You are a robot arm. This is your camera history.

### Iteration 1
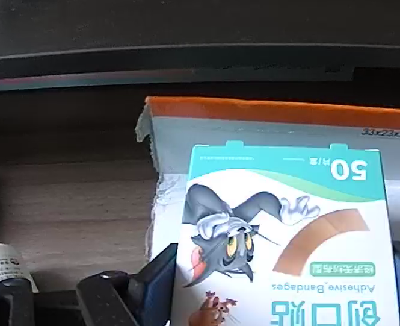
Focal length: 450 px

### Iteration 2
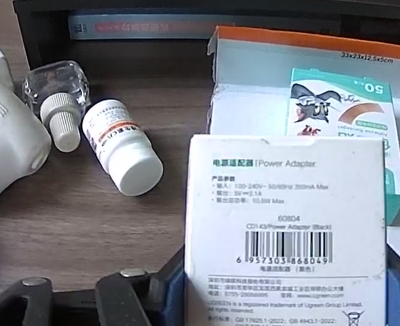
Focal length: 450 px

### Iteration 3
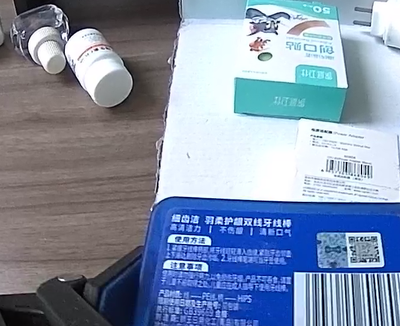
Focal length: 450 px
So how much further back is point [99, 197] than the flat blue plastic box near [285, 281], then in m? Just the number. 0.134
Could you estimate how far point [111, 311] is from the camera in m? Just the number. 0.109
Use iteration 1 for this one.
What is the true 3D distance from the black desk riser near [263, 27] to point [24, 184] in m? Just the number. 0.139
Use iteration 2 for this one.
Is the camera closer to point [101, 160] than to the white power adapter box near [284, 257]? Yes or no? no
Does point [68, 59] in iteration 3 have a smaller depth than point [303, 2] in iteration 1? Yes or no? no
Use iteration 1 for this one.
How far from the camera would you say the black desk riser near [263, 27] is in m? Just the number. 0.166
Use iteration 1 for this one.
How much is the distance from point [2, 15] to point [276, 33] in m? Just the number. 0.118
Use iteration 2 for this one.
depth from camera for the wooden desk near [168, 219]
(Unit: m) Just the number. 0.257
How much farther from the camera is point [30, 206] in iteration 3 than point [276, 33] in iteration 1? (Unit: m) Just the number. 0.084
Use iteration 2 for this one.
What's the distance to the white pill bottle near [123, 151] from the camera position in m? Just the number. 0.253
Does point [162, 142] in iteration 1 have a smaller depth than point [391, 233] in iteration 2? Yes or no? yes
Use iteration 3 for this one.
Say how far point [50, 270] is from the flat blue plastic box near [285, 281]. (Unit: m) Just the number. 0.148
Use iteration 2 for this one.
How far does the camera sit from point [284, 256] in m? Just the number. 0.118
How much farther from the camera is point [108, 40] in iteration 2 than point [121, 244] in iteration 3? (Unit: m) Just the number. 0.145
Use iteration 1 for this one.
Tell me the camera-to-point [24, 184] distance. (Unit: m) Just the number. 0.216
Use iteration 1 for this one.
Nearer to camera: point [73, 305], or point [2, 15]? point [73, 305]
